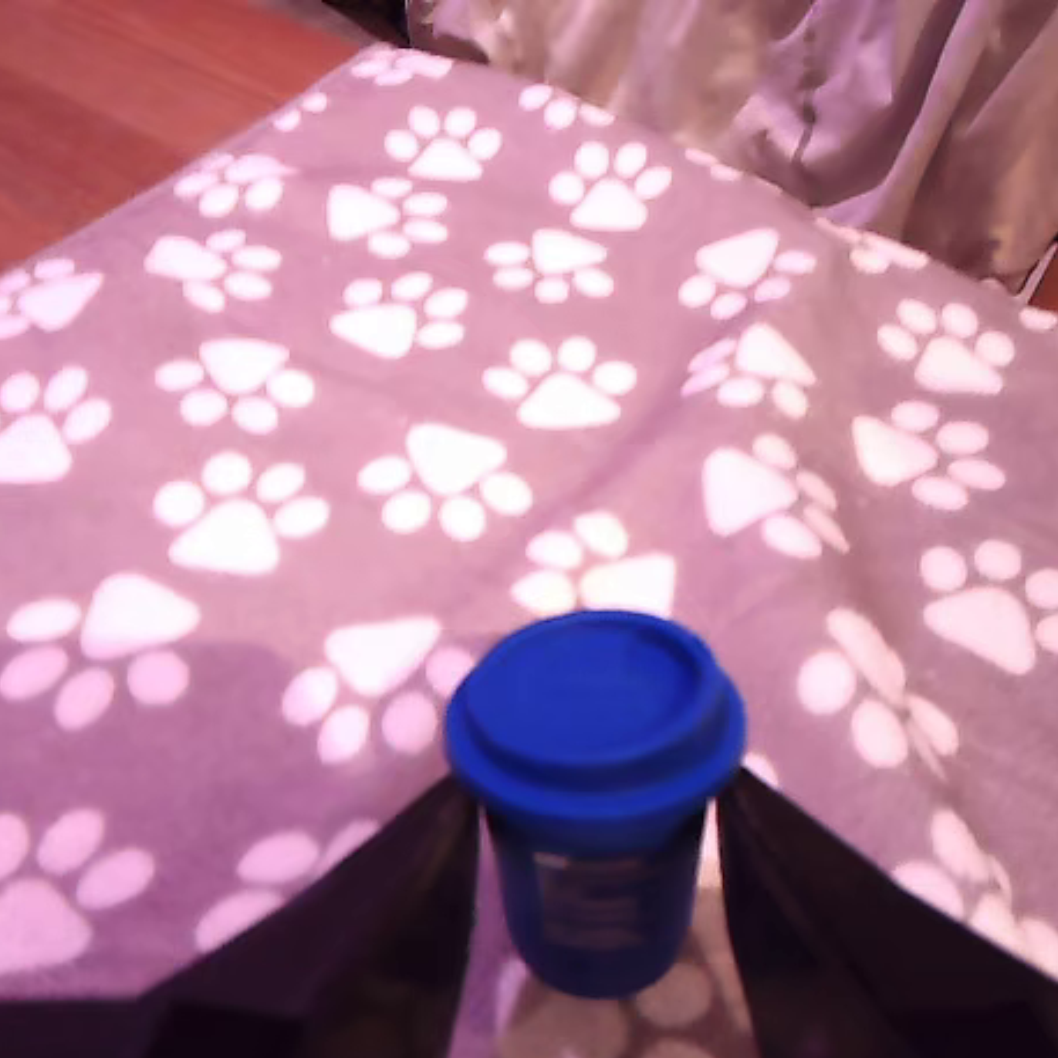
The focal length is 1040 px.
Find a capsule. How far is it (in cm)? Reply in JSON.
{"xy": [598, 765], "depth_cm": 10.7}
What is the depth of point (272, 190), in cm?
27.9
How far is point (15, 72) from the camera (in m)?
0.321
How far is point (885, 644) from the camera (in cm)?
18.9
